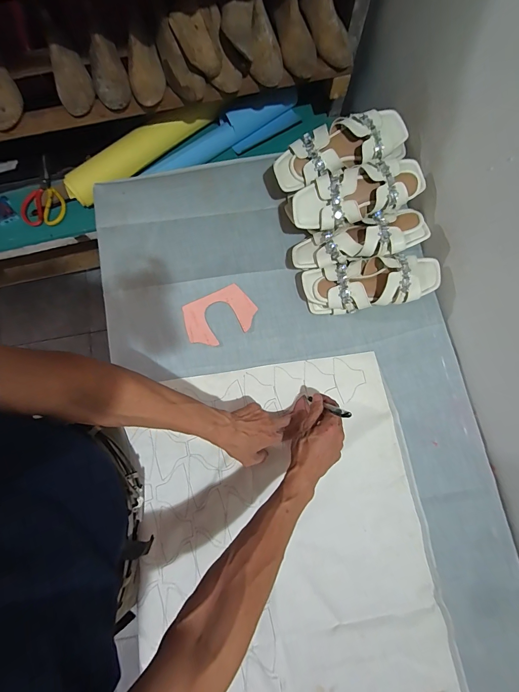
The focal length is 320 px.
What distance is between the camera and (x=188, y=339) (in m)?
0.656

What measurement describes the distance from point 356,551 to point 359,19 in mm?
1097

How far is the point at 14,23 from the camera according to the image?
686mm

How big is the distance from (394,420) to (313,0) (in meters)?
0.914

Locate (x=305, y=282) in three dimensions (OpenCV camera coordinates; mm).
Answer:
(92, -127, 641)

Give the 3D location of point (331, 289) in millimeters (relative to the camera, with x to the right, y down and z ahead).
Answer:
(136, -107, 608)

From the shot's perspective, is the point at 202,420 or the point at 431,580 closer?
the point at 202,420

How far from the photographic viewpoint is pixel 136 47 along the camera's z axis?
0.671m

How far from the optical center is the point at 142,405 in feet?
1.255

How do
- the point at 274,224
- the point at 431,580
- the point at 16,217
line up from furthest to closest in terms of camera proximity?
the point at 16,217 > the point at 274,224 > the point at 431,580

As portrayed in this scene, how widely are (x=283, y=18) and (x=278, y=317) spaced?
2.083 feet

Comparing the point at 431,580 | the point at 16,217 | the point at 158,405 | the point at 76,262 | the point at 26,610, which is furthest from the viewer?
the point at 76,262

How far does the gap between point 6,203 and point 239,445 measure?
92.1 cm

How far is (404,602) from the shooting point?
557 millimetres

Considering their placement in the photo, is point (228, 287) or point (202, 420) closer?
point (202, 420)

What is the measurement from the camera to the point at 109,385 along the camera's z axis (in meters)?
0.350

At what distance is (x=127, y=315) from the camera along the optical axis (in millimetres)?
652

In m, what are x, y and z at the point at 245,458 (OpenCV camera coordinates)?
(-0.024, 0.190, 0.540)

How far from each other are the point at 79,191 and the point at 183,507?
79.0 cm

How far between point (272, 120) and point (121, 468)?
982 mm

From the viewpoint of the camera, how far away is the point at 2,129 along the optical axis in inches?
27.21

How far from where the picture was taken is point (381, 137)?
1.967ft

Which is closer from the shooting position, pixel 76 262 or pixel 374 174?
pixel 374 174
